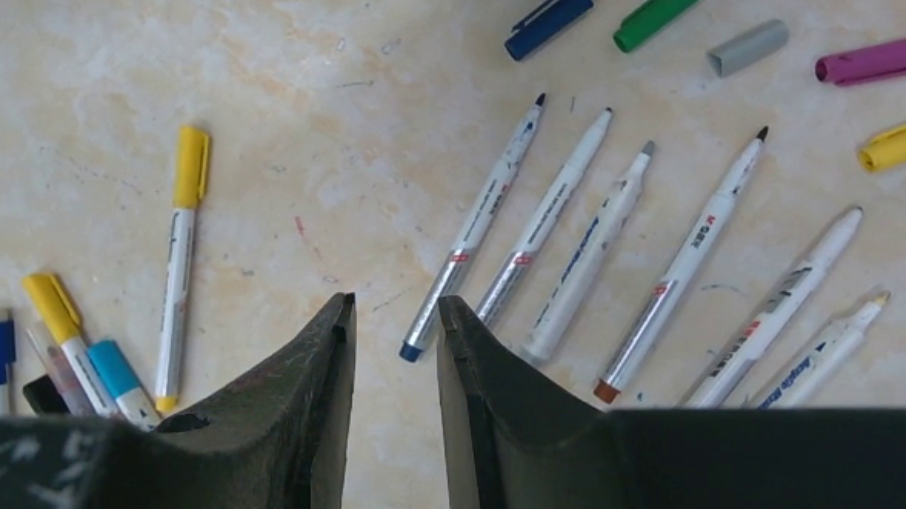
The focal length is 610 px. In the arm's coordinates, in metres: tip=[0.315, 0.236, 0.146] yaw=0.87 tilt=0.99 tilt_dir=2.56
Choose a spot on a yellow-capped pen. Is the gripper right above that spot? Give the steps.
Yellow-capped pen: pixel (193, 140)
Where the gripper would land: (451, 297)
Error right in the image ≈ -0.128 m
Error up in the image ≈ 0.076 m
Image right, in the arm's axes = (cos(yaw), sin(yaw)) = (cos(0.87), sin(0.87)) = (0.645, 0.764)
Image up, in the arm's axes = (-sin(yaw), cos(yaw)) = (-0.764, 0.645)
Move = error right × image right + error up × image up = -0.128 × (0.645, 0.764) + 0.076 × (-0.764, 0.645) = (-0.141, -0.049) m
New position = tip + move = (0.315, 0.236) + (-0.141, -0.049) = (0.174, 0.187) m
Distance to move = √((-0.141)² + (-0.049)²) = 0.149 m
Lined up (within 0.02 m)? 0.149 ≥ 0.02, so no
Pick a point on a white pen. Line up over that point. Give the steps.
White pen: pixel (665, 297)
Where the gripper would land: (451, 297)
Error right in the image ≈ 0.092 m
Error up in the image ≈ 0.000 m
Image right, in the arm's axes = (cos(yaw), sin(yaw)) = (cos(0.87), sin(0.87)) = (0.645, 0.764)
Image up, in the arm's axes = (-sin(yaw), cos(yaw)) = (-0.764, 0.645)
Move = error right × image right + error up × image up = 0.092 × (0.645, 0.764) + 0.000 × (-0.764, 0.645) = (0.059, 0.070) m
New position = tip + move = (0.315, 0.236) + (0.059, 0.070) = (0.374, 0.306) m
Distance to move = √(0.059² + 0.070²) = 0.092 m
Lined up before moving (within 0.02 m)? 0.092 ≥ 0.02, so no
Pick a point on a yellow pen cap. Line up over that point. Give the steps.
Yellow pen cap: pixel (883, 151)
Where the gripper would land: (451, 297)
Error right in the image ≈ 0.176 m
Error up in the image ≈ 0.060 m
Image right, in the arm's axes = (cos(yaw), sin(yaw)) = (cos(0.87), sin(0.87)) = (0.645, 0.764)
Image up, in the arm's axes = (-sin(yaw), cos(yaw)) = (-0.764, 0.645)
Move = error right × image right + error up × image up = 0.176 × (0.645, 0.764) + 0.060 × (-0.764, 0.645) = (0.068, 0.173) m
New position = tip + move = (0.315, 0.236) + (0.068, 0.173) = (0.383, 0.409) m
Distance to move = √(0.068² + 0.173²) = 0.186 m
Lined up before moving (within 0.02 m)? 0.186 ≥ 0.02, so no
